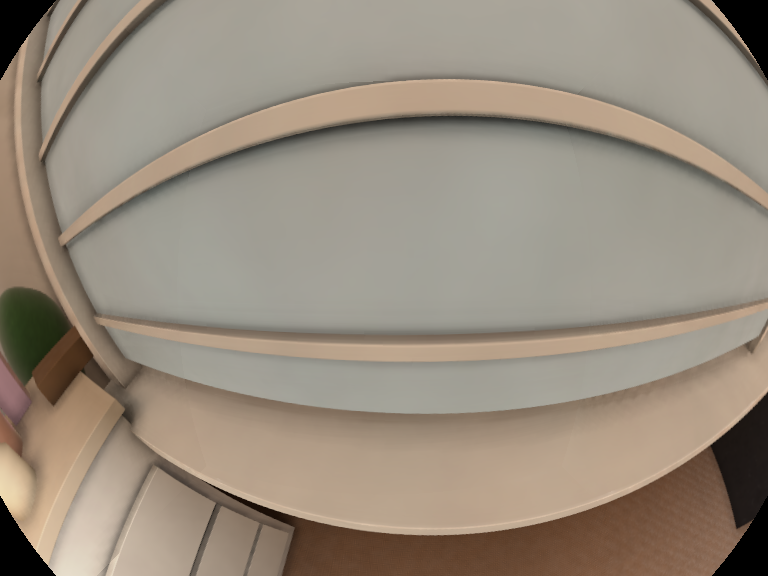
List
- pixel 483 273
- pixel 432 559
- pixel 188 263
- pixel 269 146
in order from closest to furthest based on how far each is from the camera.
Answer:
pixel 269 146
pixel 483 273
pixel 188 263
pixel 432 559

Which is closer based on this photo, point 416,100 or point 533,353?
point 416,100

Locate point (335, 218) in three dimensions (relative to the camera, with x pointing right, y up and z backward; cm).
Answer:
(-2.5, 3.6, -13.1)

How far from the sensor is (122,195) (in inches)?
4.78

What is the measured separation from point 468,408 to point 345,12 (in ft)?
0.93

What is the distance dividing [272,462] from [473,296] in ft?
0.82

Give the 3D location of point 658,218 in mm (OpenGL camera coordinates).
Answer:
(175, 44, -97)

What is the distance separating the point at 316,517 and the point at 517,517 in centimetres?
18.0

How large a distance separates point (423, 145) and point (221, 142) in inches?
4.01

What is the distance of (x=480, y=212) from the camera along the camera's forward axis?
0.12m

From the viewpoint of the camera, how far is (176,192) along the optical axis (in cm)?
12.9

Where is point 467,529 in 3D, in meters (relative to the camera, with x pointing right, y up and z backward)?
(0.072, -0.210, -0.152)

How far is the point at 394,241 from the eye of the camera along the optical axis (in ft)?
0.44

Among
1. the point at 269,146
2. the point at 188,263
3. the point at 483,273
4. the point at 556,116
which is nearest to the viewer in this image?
the point at 556,116

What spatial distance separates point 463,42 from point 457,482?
30.6 cm

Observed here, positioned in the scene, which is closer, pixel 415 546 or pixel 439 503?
pixel 439 503

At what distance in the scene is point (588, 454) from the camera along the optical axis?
170 millimetres

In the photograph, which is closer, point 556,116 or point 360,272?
point 556,116

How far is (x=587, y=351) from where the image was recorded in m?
0.16

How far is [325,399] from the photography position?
0.723 ft

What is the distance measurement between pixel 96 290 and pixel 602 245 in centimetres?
54.0

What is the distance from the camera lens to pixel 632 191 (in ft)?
0.31

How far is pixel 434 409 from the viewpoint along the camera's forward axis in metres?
0.21
